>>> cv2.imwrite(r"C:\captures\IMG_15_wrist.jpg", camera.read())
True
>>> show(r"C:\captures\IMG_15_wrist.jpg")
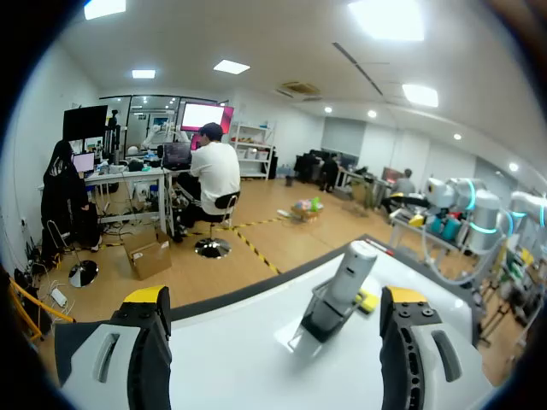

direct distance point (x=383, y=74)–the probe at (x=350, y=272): 3.10 m
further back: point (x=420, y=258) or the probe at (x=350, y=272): point (x=420, y=258)
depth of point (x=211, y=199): 1.36 m
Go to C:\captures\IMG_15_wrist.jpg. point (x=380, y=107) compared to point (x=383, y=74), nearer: point (x=383, y=74)
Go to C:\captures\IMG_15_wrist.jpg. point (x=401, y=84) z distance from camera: 1.87 m
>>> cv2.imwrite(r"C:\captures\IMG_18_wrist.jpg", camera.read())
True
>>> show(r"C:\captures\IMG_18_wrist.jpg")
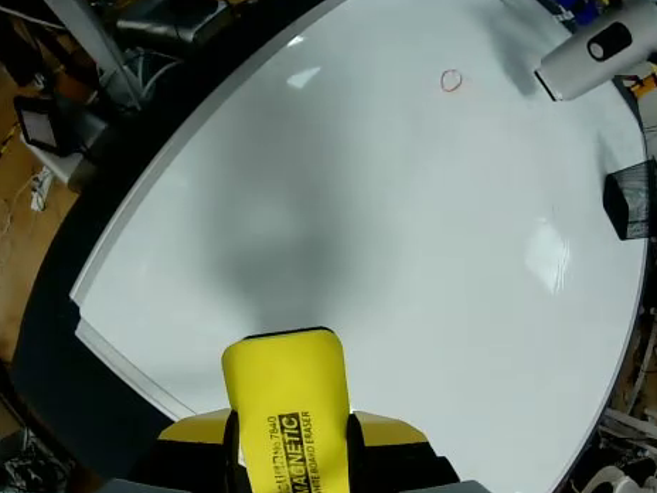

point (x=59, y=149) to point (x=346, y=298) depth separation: 0.37 m
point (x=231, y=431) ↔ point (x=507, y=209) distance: 0.27 m
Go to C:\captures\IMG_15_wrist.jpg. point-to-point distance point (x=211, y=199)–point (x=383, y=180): 4.35 m
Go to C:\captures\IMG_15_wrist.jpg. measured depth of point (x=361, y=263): 0.22 m
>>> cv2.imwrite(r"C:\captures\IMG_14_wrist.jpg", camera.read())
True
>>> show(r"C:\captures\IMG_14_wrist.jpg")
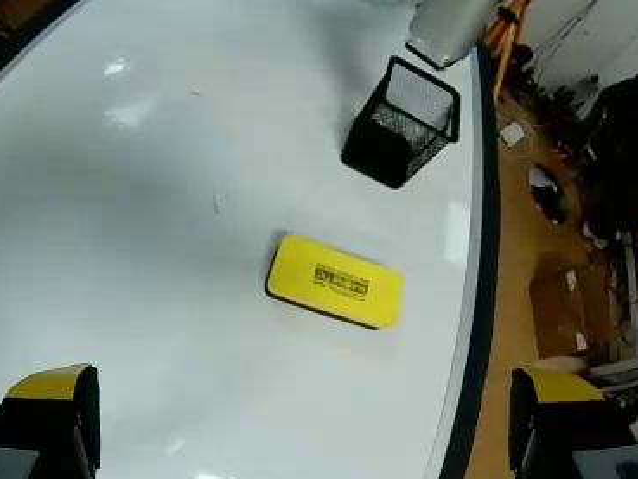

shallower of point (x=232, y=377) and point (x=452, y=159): point (x=232, y=377)
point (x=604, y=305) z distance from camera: 1.30 m
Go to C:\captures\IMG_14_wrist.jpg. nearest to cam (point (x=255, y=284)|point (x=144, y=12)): point (x=255, y=284)
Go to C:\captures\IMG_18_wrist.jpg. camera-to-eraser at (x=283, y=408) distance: 0.09 m
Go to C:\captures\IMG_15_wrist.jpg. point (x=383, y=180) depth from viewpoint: 4.13 m
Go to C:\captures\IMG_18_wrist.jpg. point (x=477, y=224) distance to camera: 0.23 m
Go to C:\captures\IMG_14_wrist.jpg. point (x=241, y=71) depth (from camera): 0.37 m
